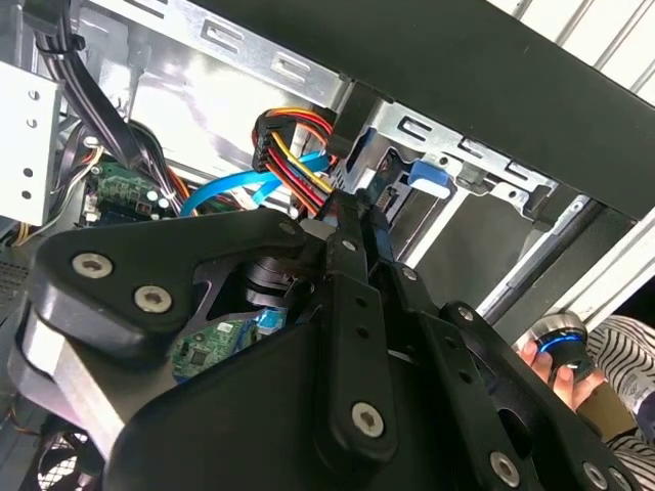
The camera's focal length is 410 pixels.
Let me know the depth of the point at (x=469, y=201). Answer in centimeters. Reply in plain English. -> That's 27 cm.
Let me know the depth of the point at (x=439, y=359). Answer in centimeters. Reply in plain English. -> That's 9 cm.
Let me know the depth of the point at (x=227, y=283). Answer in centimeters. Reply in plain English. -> That's 10 cm.
